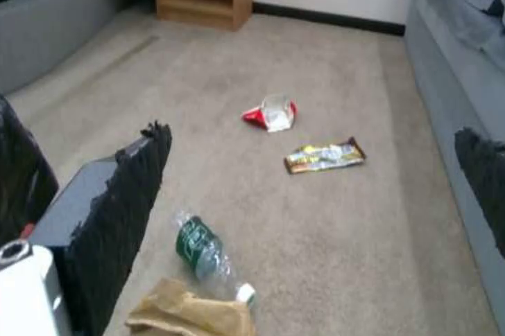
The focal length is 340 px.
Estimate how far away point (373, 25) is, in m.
1.796
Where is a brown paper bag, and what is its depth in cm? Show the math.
Pixel: (174, 319)
Endpoints: (137, 306), (254, 333)
Apparent size = √((254 - 137)² + (333 - 306)²) = 120 px
True size ≈ 17.3 cm
Depth = focal length · true size / apparent size = 340 · 17.3 / 120 = 49.0 cm
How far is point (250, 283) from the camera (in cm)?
57.4
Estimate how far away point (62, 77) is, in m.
1.091
